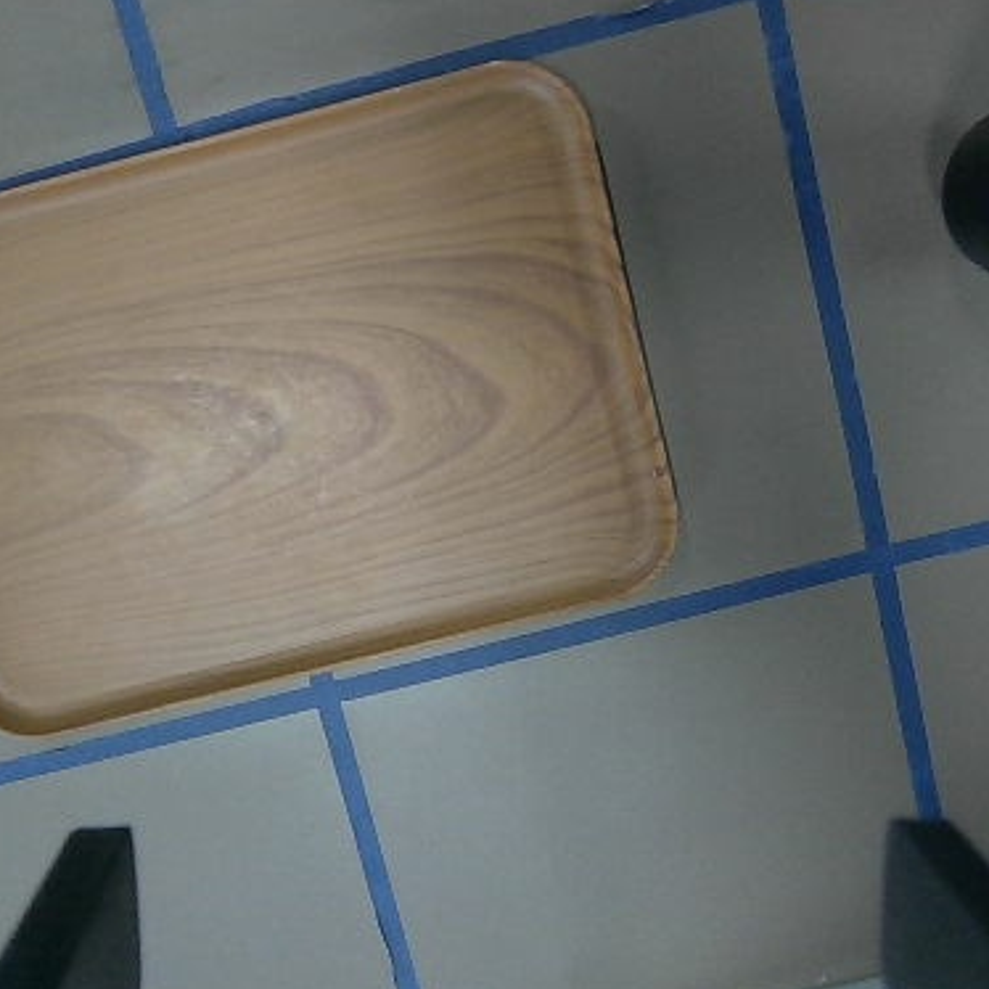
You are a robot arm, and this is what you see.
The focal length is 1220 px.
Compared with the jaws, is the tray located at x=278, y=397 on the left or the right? left
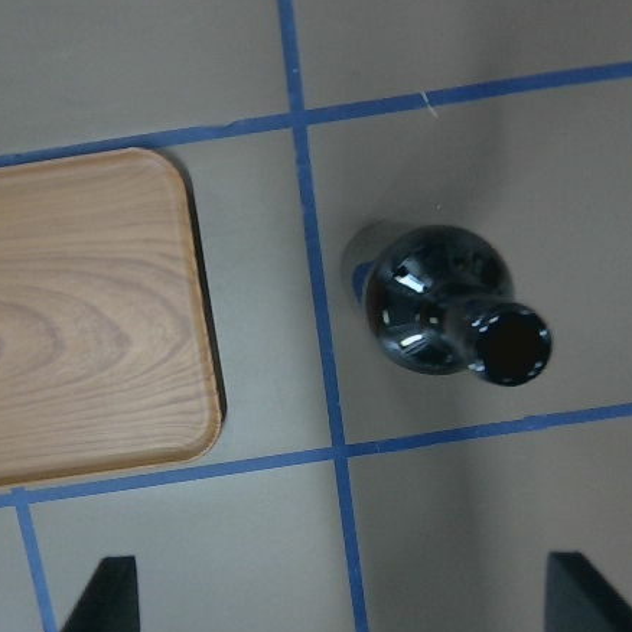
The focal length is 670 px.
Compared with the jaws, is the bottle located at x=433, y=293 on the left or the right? right
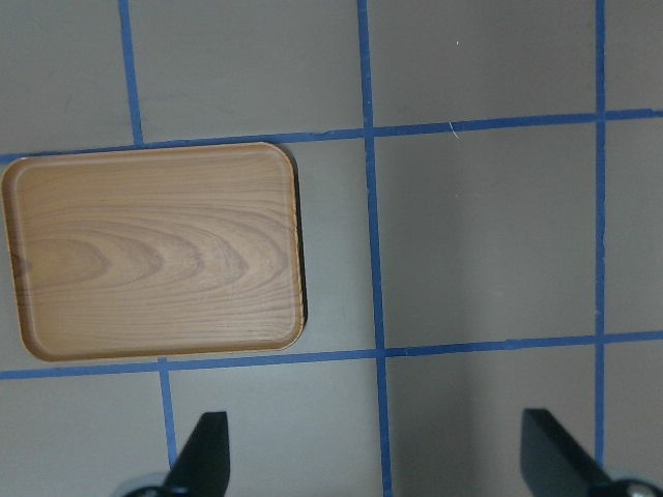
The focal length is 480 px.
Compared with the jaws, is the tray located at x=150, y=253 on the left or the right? left
